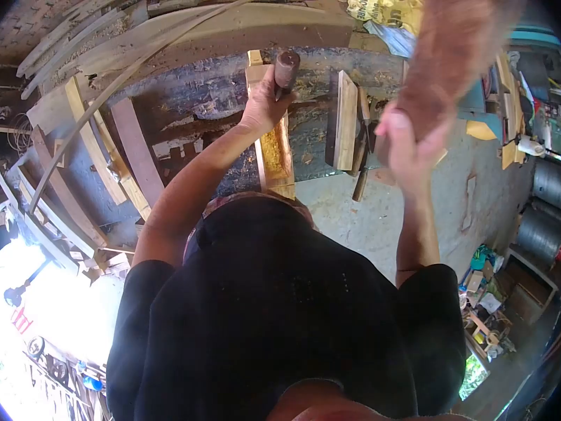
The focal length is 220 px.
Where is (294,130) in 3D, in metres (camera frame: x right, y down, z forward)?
(0.038, -0.217, 0.562)

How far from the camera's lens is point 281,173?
1.815 feet

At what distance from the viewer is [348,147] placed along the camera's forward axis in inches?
22.38

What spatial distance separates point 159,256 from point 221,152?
0.166m

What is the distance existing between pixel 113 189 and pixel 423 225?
28.87 inches

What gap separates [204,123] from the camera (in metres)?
0.670

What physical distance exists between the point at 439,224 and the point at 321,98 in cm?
196.4

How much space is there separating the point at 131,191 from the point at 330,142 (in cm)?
59.5

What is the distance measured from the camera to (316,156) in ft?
1.943

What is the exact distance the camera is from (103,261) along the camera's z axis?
1190 mm

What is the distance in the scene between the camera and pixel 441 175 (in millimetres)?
1554

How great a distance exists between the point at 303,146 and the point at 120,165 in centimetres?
53.1

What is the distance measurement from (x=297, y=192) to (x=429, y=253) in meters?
1.071

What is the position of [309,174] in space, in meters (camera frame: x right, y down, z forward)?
(0.082, -0.103, 0.606)

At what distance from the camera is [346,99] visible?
1.693 ft

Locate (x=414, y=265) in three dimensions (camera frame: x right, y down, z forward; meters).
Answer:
(0.220, 0.089, 0.295)

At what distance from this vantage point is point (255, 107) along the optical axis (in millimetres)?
308

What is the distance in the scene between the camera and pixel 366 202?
4.780 ft
